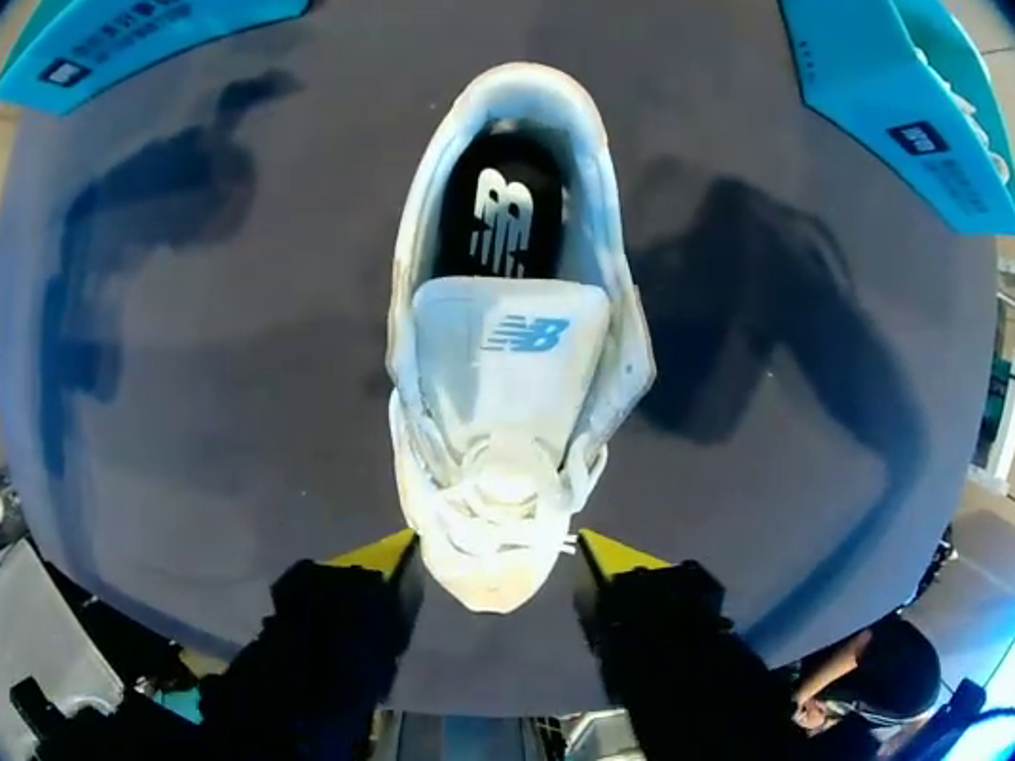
**Measure the width of the white tongue from the image. Answer in centimeters. Tell me briefly.**
6.1 centimetres

**Which is nearer to us in this shot, the black insole or the white tongue? Tell me briefly.**
Going with the white tongue.

